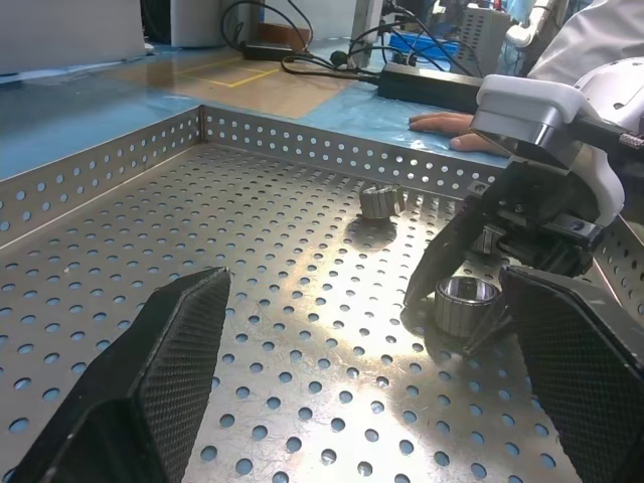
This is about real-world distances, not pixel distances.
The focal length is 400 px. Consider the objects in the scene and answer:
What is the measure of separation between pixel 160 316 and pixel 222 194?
10.74 inches

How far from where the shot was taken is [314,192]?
1.177 feet

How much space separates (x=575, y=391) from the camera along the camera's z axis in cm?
7.0

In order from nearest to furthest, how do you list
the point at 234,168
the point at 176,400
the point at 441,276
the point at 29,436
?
1. the point at 176,400
2. the point at 29,436
3. the point at 441,276
4. the point at 234,168

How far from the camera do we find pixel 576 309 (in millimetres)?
74

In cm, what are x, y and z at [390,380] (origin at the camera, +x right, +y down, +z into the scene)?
(3.3, 6.6, 19.1)

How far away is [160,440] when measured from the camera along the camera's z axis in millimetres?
64

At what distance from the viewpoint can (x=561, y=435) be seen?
7.3 centimetres

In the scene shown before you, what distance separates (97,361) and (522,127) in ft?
0.611

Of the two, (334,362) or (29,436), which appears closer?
(29,436)

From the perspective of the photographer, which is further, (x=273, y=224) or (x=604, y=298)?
(x=273, y=224)

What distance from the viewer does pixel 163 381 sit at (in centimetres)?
6.6

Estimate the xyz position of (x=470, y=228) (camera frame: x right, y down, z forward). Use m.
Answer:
(0.086, -0.009, 0.230)

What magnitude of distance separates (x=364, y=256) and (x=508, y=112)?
0.135 metres

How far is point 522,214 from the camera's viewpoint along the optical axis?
0.684 ft

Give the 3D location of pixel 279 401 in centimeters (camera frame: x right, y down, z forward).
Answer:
(-1.9, 7.0, 17.4)

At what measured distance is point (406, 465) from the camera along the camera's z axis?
0.156m

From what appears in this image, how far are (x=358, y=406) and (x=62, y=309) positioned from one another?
0.524ft

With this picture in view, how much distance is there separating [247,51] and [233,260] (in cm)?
77.4

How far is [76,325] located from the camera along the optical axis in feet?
0.643

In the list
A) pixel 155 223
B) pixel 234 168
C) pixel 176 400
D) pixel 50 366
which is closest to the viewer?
pixel 176 400

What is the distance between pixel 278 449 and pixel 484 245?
0.217 meters

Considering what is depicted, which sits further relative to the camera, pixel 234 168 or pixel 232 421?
pixel 234 168
